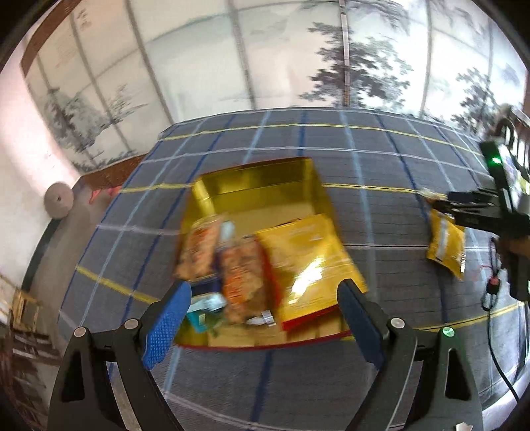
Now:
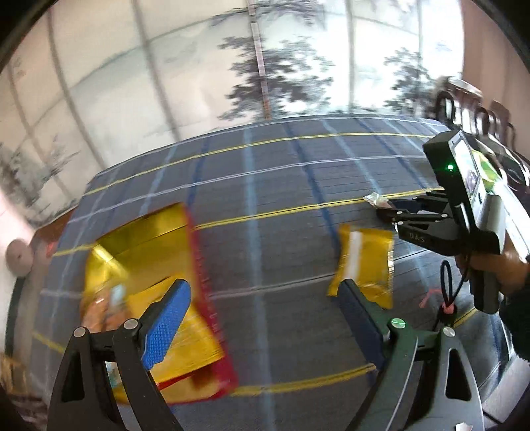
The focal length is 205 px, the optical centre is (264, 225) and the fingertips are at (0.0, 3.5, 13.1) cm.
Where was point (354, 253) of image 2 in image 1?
[442, 234]
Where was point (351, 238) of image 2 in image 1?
[440, 222]
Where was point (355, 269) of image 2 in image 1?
[444, 245]
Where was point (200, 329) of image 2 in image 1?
[348, 264]
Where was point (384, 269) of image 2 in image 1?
[460, 251]
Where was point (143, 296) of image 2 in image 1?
[276, 232]
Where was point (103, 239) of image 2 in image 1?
[207, 176]
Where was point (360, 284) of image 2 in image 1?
[447, 258]
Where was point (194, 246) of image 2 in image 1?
[327, 196]
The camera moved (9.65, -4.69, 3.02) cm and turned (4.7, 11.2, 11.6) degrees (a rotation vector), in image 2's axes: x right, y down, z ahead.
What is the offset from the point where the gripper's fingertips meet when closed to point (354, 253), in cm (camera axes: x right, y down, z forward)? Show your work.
Same point in image 1: (442, 234)
Lens distortion: too large to triangulate
Estimated depth ≈ 20.4 cm
Right of the camera ≈ 9.8 cm
Down from the camera ≈ 3.0 cm
Offset = (right, down, depth) - fingertips = (9.8, 3.0, 20.4) - (0.0, 3.5, 13.1) = (9.8, -0.5, 7.3) cm
Between the fingers? no
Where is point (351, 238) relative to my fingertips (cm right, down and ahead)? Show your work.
Same point in image 1: (440, 222)
Lens distortion: too large to triangulate
Estimated depth ≈ 21.7 cm
Right of the camera ≈ 10.0 cm
Down from the camera ≈ 1.4 cm
Offset = (right, down, depth) - fingertips = (10.0, 1.4, 21.7) - (0.0, 3.5, 13.1) = (10.0, -2.1, 8.6) cm
Between the fingers? no
